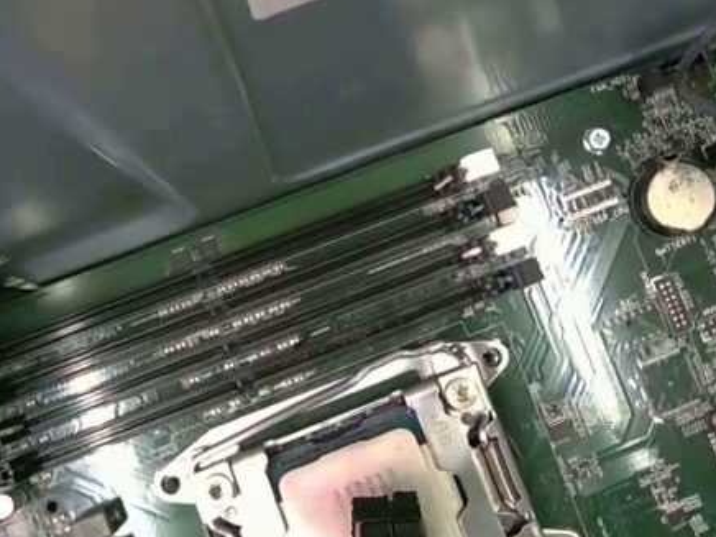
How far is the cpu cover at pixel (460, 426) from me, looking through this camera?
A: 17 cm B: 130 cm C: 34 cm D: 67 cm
A
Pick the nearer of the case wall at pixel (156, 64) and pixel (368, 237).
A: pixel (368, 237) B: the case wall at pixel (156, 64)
B
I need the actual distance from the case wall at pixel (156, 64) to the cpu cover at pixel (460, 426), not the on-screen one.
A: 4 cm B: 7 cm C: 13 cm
C
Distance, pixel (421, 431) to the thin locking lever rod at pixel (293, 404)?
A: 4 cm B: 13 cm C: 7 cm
A
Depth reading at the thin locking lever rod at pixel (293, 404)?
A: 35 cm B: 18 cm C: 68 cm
B
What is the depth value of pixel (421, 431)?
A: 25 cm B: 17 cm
B
